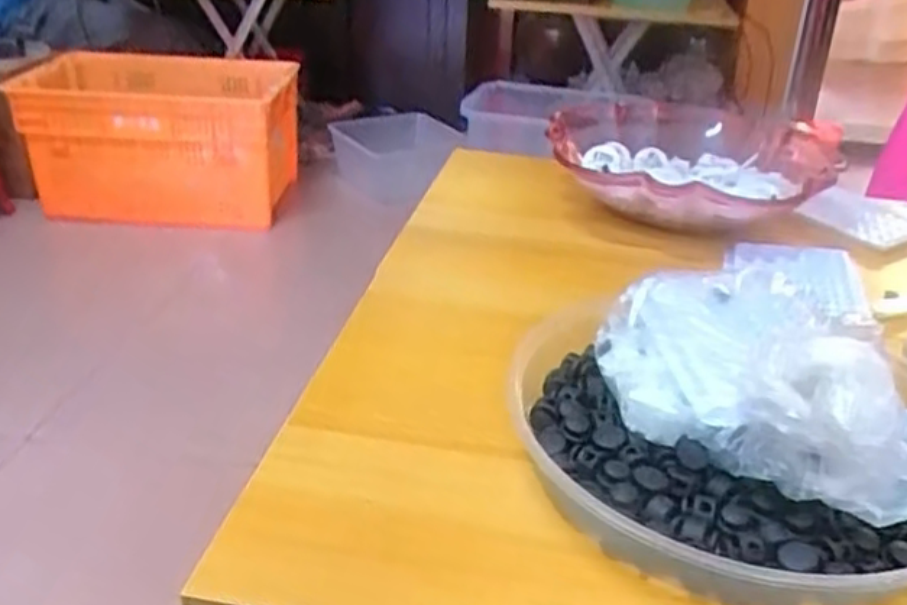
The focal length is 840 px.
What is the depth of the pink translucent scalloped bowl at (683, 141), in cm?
79.1
